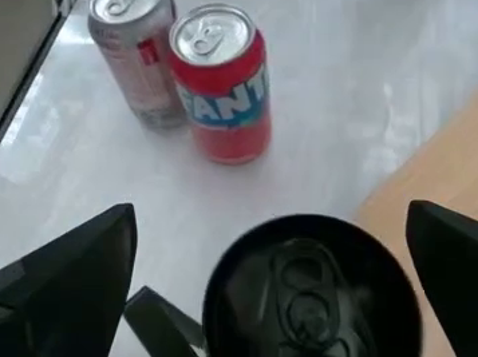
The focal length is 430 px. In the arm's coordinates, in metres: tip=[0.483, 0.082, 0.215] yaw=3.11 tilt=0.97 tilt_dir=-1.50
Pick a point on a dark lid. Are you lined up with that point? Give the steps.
Dark lid: at (311, 305)
Going straight down, the gripper lands at: (273, 247)
Offset right in the picture ≈ 0.009 m
Offset up in the picture ≈ -0.016 m
Picture right, in the arm's axes = (cos(yaw), sin(yaw)) = (cos(3.11), sin(3.11)) = (-1.000, 0.032)
Picture up, in the arm's axes = (-sin(yaw), cos(yaw)) = (-0.032, -1.000)
Move = offset right · picture right + offset up · picture up = 0.009 · (-1.000, 0.032) + (-0.016) · (-0.032, -1.000) = (-0.008, 0.016) m
Target = tip + move = (0.483, 0.082) + (-0.008, 0.016) = (0.475, 0.098) m
Length of the move = √((-0.008)² + 0.016²) = 0.018 m
Lined up (within 0.02 m)? 0.018 < 0.02, so yes
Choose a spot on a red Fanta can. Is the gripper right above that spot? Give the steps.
Red Fanta can: at (225, 82)
Going straight down, the gripper lands at: (273, 247)
Offset right in the picture ≈ -0.026 m
Offset up in the picture ≈ 0.140 m
Picture right, in the arm's axes = (cos(yaw), sin(yaw)) = (cos(3.11), sin(3.11)) = (-1.000, 0.032)
Picture up, in the arm's axes = (-sin(yaw), cos(yaw)) = (-0.032, -1.000)
Move = offset right · picture right + offset up · picture up = -0.026 · (-1.000, 0.032) + 0.140 · (-0.032, -1.000) = (0.022, -0.141) m
Target = tip + move = (0.483, 0.082) + (0.022, -0.141) = (0.505, -0.059) m
Length of the move = √(0.022² + (-0.141)²) = 0.143 m
Lined up (within 0.02 m)? 0.143 ≥ 0.02, so no
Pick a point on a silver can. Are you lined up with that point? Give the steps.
Silver can: at (134, 50)
Going straight down, the gripper lands at: (273, 247)
Offset right in the picture ≈ -0.092 m
Offset up in the picture ≈ 0.182 m
Picture right, in the arm's axes = (cos(yaw), sin(yaw)) = (cos(3.11), sin(3.11)) = (-1.000, 0.032)
Picture up, in the arm's axes = (-sin(yaw), cos(yaw)) = (-0.032, -1.000)
Move = offset right · picture right + offset up · picture up = -0.092 · (-1.000, 0.032) + 0.182 · (-0.032, -1.000) = (0.086, -0.185) m
Target = tip + move = (0.483, 0.082) + (0.086, -0.185) = (0.569, -0.103) m
Length of the move = √(0.086² + (-0.185)²) = 0.204 m
Lined up (within 0.02 m)? 0.204 ≥ 0.02, so no
